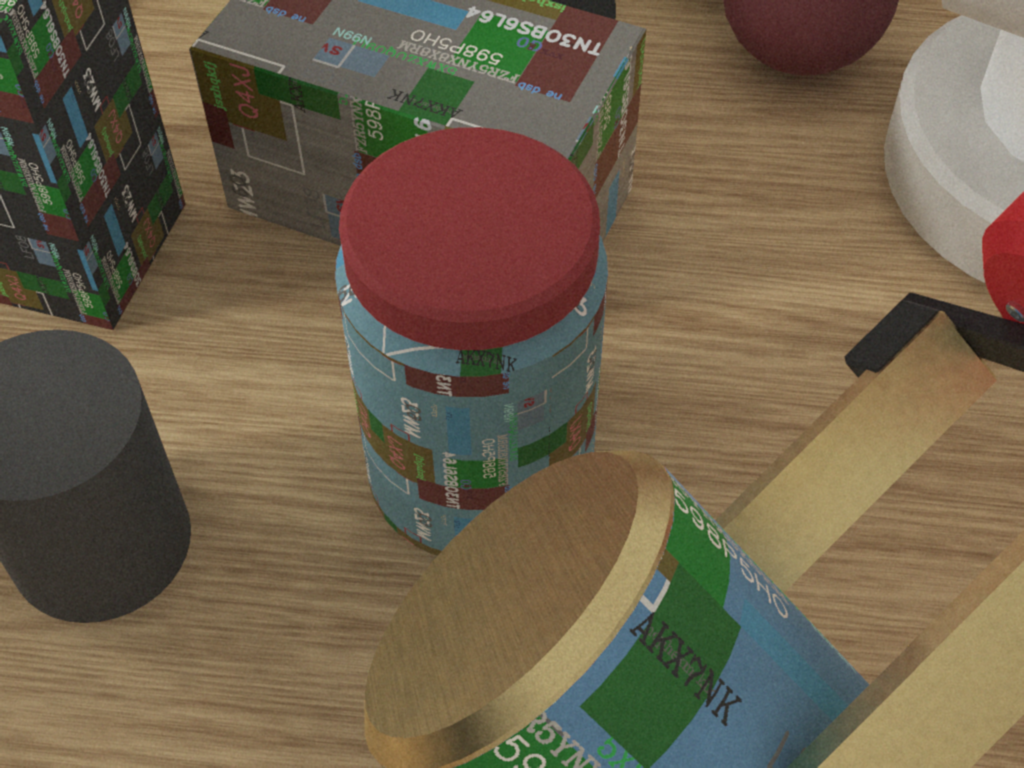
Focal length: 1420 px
please estimate depth for the jar at (469, 321)
In cm, please.
Answer: 33.5 cm
Estimate the camera's range to the box at (405, 81). In cm, please.
Answer: 44.6 cm
Estimate the camera's range to the surface at (527, 242). In cm, please.
Answer: 34.7 cm
Roughly how far is the cylinder at (83, 480) from the box at (405, 81) in the actual scene in cm?
Answer: 16.3 cm
